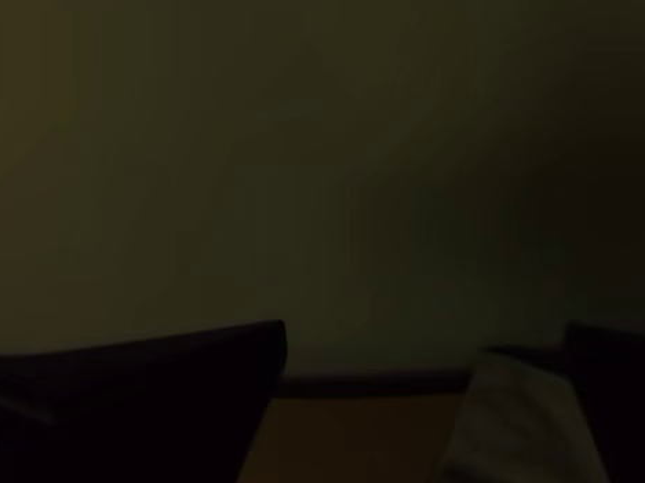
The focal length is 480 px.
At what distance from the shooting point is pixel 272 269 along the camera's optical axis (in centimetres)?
28.6

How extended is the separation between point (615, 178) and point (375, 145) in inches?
5.64

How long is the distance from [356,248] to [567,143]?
0.131m

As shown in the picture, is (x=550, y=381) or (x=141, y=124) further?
(x=550, y=381)

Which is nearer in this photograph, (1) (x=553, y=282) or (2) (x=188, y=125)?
(2) (x=188, y=125)

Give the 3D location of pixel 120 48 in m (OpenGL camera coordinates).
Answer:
(-0.096, 0.084, -0.191)

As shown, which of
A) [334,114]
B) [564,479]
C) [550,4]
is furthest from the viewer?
[564,479]

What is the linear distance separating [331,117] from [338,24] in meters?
0.046

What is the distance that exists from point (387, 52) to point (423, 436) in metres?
0.257

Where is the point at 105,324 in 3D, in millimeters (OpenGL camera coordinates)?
(-167, -63, -331)

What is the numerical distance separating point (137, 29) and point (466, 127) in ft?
0.529

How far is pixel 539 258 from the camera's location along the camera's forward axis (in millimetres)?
280

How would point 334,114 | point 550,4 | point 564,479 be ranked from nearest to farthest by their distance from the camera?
point 550,4 < point 334,114 < point 564,479

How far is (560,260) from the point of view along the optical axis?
28.1 cm

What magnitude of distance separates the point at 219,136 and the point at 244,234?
6.4 centimetres

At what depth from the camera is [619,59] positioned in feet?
0.603

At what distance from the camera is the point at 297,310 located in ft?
1.027

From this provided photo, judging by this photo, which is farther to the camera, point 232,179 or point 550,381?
point 550,381

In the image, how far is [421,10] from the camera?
177 millimetres

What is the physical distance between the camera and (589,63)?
0.188m

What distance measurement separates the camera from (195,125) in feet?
0.721

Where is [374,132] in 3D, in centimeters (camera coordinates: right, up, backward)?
(2.4, 5.1, -22.1)

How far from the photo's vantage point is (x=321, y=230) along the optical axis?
26.5 cm
